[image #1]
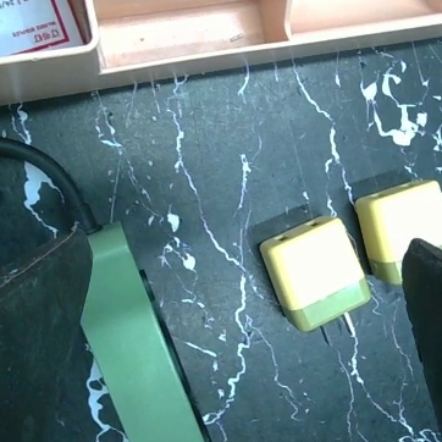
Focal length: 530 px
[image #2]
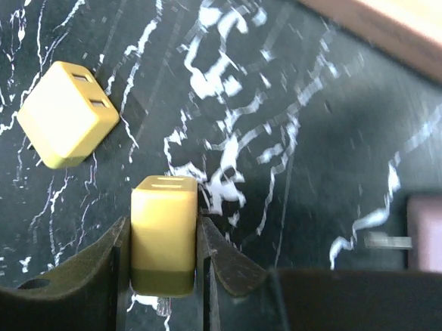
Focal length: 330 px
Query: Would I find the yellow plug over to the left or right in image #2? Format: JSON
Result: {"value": "left"}
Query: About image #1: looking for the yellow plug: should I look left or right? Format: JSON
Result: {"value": "right"}
